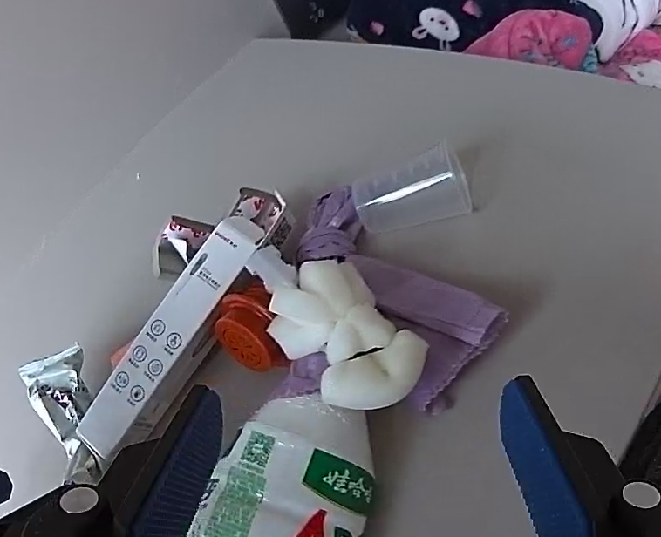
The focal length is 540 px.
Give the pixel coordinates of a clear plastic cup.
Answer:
(414, 194)

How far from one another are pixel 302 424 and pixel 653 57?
0.646 meters

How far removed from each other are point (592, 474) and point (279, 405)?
0.148 meters

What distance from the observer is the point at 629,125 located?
27.4cm

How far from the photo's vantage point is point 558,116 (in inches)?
11.86

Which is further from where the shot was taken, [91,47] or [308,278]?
[91,47]

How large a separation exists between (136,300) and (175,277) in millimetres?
83

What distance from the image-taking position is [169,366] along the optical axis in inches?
10.05

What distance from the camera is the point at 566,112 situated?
30.0 cm

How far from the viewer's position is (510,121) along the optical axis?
31.5 cm

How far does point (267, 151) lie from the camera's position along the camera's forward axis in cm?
39.7

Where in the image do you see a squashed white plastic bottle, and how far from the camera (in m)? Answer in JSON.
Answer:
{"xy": [275, 534], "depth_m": 0.178}

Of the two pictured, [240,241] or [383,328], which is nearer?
[383,328]

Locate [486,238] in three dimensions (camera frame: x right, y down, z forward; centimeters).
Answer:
(8.0, -1.5, 26.8)

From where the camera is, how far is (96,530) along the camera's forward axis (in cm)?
7.0

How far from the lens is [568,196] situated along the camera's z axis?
26.2 centimetres

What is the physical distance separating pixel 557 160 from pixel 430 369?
14.9cm

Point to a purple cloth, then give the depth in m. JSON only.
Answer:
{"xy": [449, 316], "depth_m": 0.219}

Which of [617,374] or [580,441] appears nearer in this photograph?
[580,441]

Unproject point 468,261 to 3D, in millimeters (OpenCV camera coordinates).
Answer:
(70, -4, 264)
